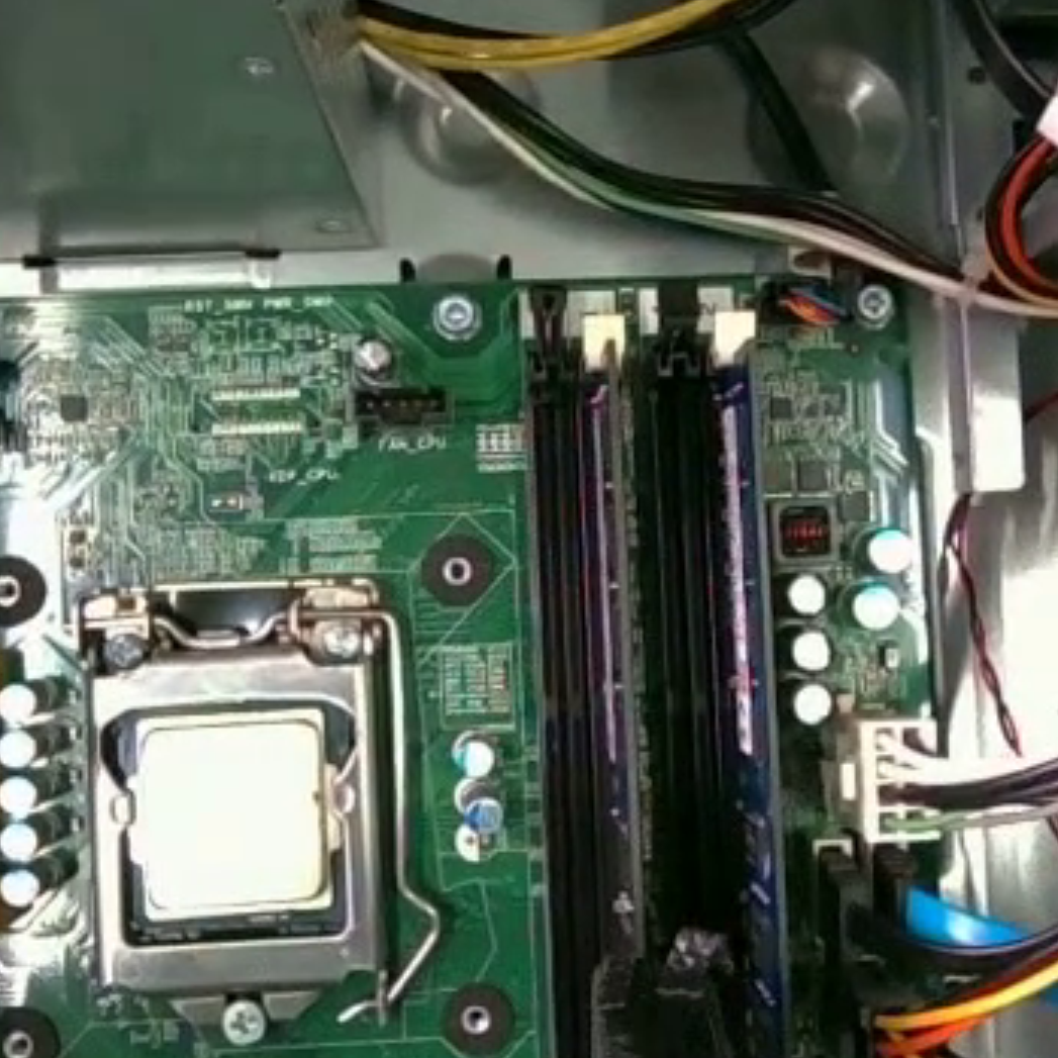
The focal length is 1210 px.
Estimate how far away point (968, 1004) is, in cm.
16.6
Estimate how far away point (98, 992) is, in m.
0.20
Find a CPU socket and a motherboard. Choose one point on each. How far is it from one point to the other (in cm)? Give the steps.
CPU socket: at (237, 735), depth ≈ 19.6 cm
Motherboard: at (177, 716), depth ≈ 19.6 cm
Offset across the image ≈ 1.0 cm
Depth offset = 19.6 - 19.6 = 0.0 cm
Distance = √(offset across the image² + depth offset²) = √(1.0² + 0.0²) = 1.0 cm
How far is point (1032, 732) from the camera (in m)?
0.22
